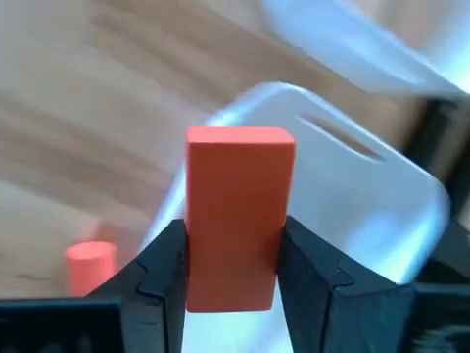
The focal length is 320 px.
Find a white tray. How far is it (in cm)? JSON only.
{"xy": [359, 186], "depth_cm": 23.8}
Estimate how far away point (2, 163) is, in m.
0.21
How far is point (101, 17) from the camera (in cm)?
20.6
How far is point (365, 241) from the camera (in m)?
0.25
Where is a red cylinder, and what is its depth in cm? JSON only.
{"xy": [90, 264], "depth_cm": 20.5}
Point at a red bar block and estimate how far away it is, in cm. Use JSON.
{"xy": [240, 196], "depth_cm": 8.8}
